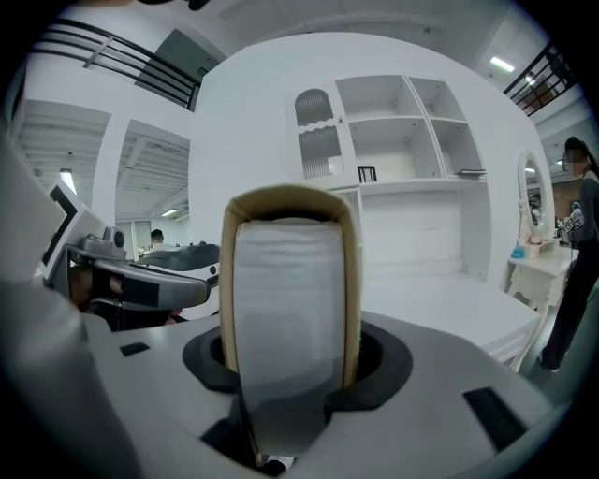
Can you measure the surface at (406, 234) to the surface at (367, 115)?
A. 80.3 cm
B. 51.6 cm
A
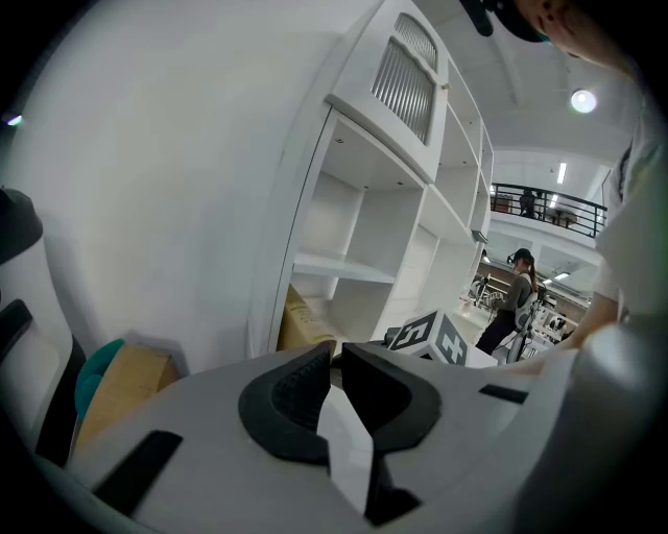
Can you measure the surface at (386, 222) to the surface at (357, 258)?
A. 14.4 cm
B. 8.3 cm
A
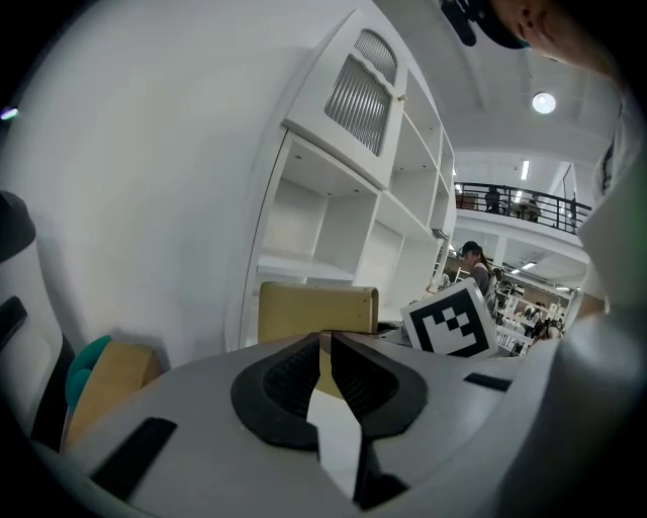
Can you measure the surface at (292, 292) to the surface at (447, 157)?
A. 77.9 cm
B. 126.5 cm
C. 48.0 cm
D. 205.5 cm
B
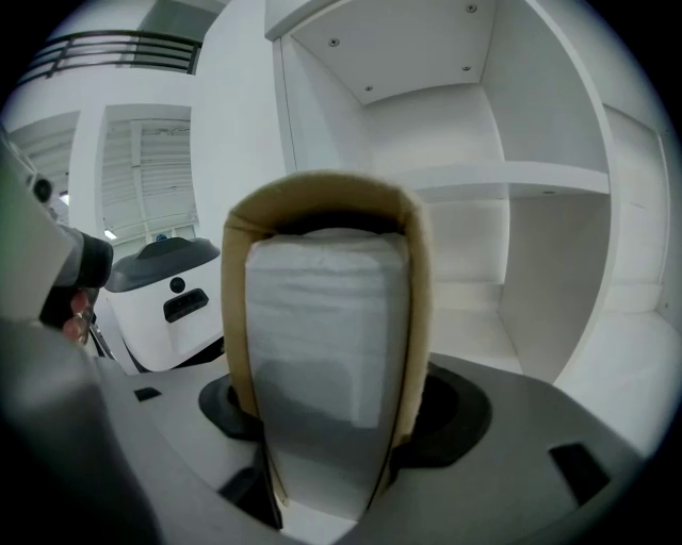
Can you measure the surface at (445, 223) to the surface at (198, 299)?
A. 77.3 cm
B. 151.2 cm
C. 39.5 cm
A
